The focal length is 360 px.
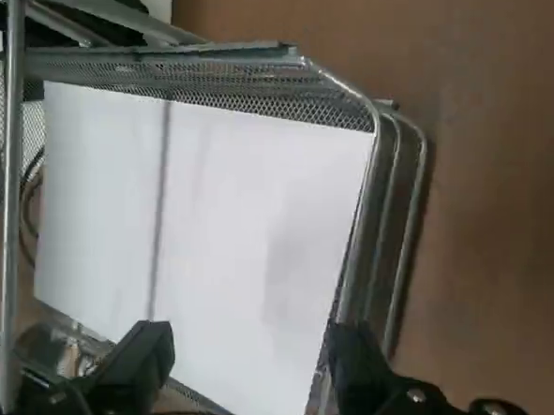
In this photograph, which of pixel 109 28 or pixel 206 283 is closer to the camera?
pixel 206 283

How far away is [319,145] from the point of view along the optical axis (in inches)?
8.71

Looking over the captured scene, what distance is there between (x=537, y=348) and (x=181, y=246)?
31.5 centimetres

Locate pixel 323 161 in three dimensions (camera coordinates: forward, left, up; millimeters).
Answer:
(220, -28, 28)

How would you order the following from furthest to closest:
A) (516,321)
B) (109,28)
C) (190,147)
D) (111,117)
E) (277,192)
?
(109,28)
(516,321)
(111,117)
(190,147)
(277,192)

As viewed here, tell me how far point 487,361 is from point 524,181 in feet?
0.544

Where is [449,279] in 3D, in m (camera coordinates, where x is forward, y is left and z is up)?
(0.338, -0.162, -0.068)

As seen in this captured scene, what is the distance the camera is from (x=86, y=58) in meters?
0.261

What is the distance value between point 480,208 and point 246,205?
218 millimetres

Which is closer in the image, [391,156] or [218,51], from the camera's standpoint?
[218,51]

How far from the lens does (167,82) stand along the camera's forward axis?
0.865 ft

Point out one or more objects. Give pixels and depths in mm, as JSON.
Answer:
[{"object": "file organizer", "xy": [386, 230], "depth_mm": 274}]

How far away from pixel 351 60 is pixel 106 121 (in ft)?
0.785

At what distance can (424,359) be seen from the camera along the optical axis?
35.1 centimetres

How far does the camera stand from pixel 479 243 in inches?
12.82

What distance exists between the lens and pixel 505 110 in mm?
312

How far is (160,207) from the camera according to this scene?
279 millimetres

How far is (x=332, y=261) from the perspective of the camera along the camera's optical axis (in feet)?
0.723
